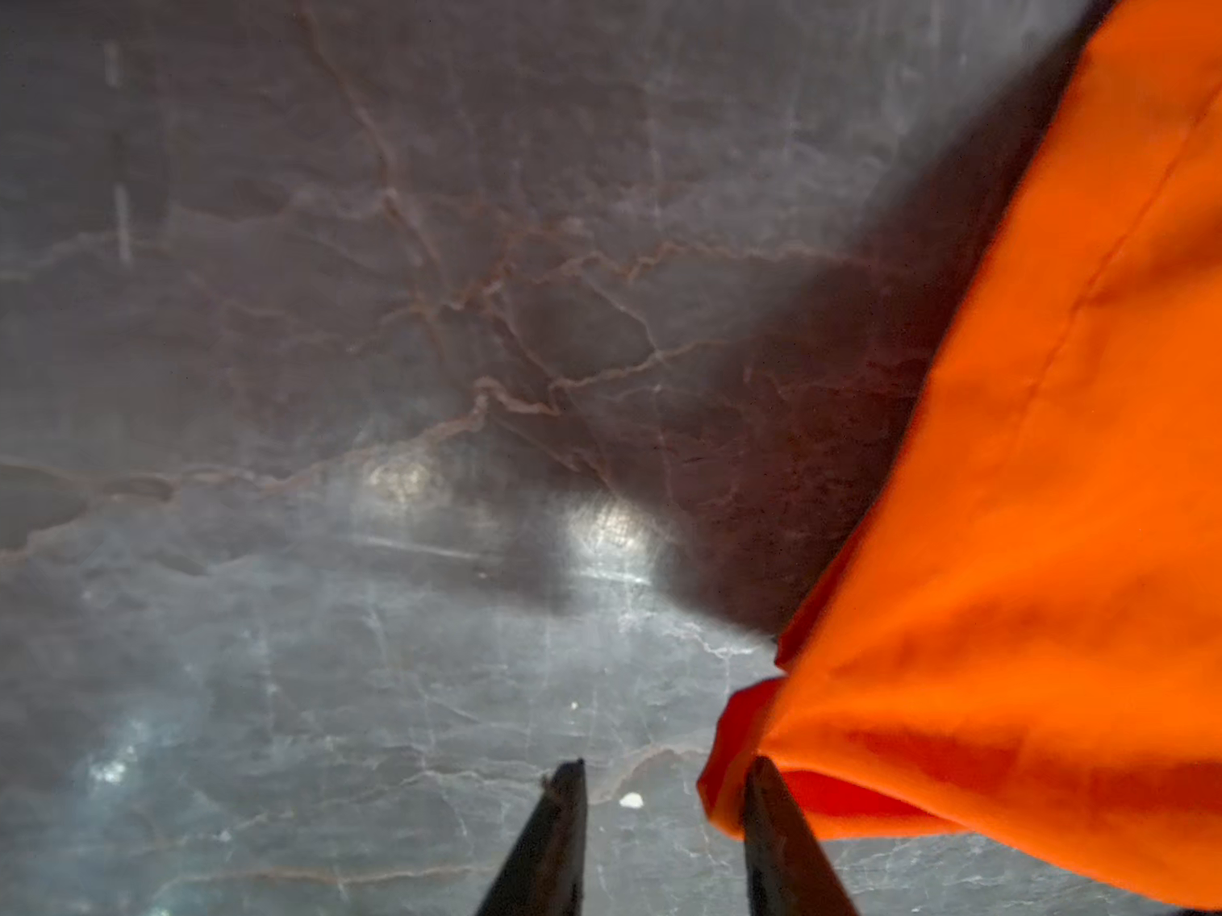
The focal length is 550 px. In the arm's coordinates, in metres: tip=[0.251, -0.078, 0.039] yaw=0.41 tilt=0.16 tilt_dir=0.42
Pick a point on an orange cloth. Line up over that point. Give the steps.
Orange cloth: pixel (1113, 501)
Going straight down, the gripper lands at: (638, 652)
Error right in the image ≈ 0.096 m
Error up in the image ≈ 0.035 m
Image right, in the arm's axes = (cos(yaw), sin(yaw)) = (cos(0.41), sin(0.41)) = (0.917, 0.399)
Image up, in the arm's axes = (-sin(yaw), cos(yaw)) = (-0.399, 0.917)
Move = error right × image right + error up × image up = 0.096 × (0.917, 0.399) + 0.035 × (-0.399, 0.917) = (0.074, 0.070) m
Target = tip + move = (0.251, -0.078) + (0.074, 0.070) = (0.325, -0.008) m
Length of the move = √(0.074² + 0.070²) = 0.102 m
Already lined up (within 0.02 m)? 0.102 ≥ 0.02, so no
